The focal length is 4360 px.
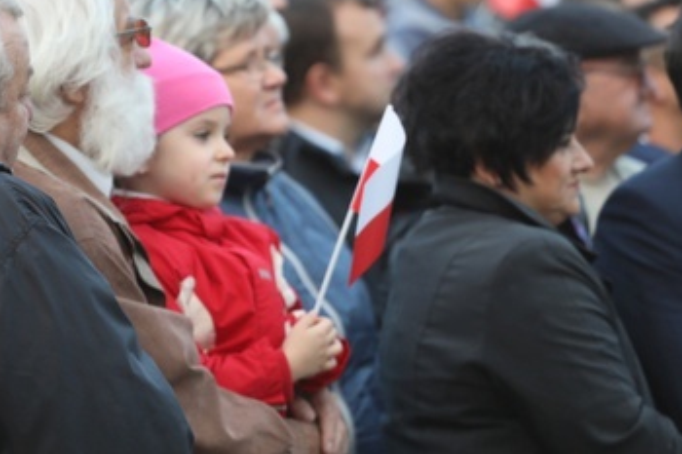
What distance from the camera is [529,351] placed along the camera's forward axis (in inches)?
386

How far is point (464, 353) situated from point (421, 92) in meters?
0.86

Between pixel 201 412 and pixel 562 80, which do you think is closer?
pixel 201 412

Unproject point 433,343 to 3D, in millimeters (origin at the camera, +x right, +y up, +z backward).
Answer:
(214, -271, -10111)

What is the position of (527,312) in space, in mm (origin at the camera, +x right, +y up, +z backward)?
(419, -193, -9834)

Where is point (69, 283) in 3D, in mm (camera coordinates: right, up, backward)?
(-459, -96, -7360)

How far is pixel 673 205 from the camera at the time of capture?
10740 mm

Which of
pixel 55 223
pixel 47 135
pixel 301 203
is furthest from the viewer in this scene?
pixel 301 203

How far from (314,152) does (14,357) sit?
560cm

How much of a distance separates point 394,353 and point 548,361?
2.30 ft

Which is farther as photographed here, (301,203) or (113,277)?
(301,203)

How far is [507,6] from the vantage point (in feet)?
60.2

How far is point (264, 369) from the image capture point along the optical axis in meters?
9.17

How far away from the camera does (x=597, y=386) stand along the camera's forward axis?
9756mm

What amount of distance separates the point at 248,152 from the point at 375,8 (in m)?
2.19

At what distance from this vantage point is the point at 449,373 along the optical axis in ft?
33.0

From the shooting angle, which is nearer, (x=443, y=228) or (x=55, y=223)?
(x=55, y=223)

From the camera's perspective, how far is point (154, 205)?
9.59 m

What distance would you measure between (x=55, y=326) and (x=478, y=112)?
10.6ft

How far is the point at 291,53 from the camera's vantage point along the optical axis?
13119mm

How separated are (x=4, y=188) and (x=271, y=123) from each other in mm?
3860

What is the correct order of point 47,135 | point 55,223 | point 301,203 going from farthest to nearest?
1. point 301,203
2. point 47,135
3. point 55,223

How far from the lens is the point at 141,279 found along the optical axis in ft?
28.2
